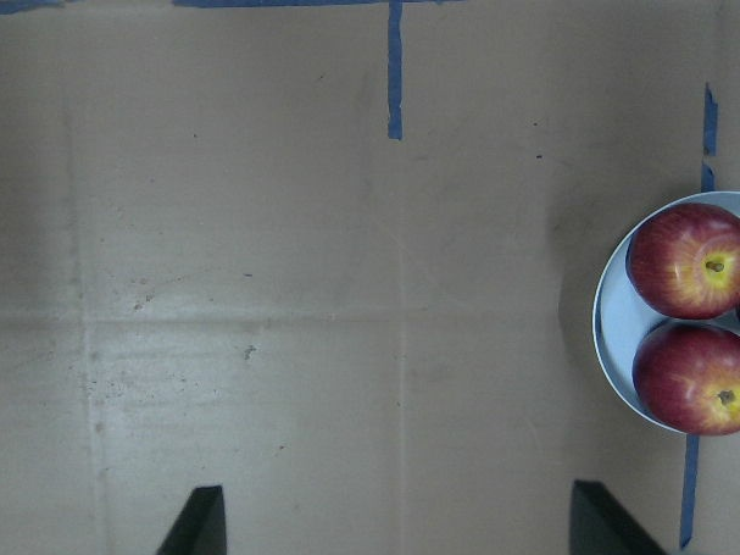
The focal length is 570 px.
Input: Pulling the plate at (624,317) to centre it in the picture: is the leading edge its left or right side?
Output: left
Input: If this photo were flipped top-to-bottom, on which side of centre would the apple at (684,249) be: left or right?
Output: right
